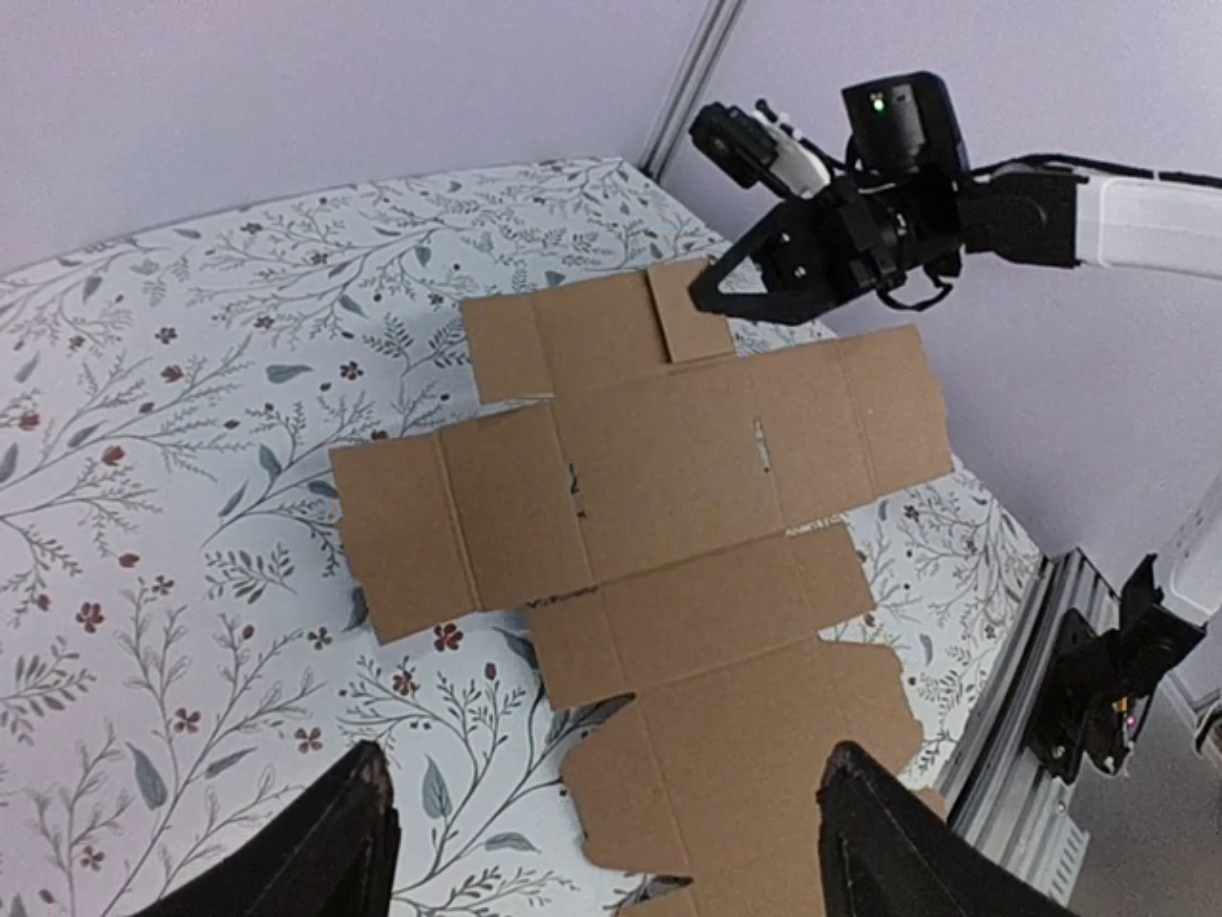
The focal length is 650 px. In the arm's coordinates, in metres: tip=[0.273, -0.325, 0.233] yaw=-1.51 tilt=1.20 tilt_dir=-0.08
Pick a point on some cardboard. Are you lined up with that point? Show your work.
Cardboard: pixel (638, 495)
Going straight down, the gripper lands at: (436, 874)
Offset right in the image ≈ 0.070 m
Offset up in the image ≈ 0.186 m
Image right, in the arm's axes = (cos(yaw), sin(yaw)) = (cos(-1.51), sin(-1.51)) = (0.061, -0.998)
Image up, in the arm's axes = (-sin(yaw), cos(yaw)) = (0.998, 0.061)
Move = offset right × image right + offset up × image up = 0.070 × (0.061, -0.998) + 0.186 × (0.998, 0.061) = (0.190, -0.059) m
Target = tip + move = (0.273, -0.325) + (0.190, -0.059) = (0.463, -0.384) m
Length of the move = √(0.190² + (-0.059)²) = 0.199 m
Lined up (within 0.02 m)? 0.199 ≥ 0.02, so no
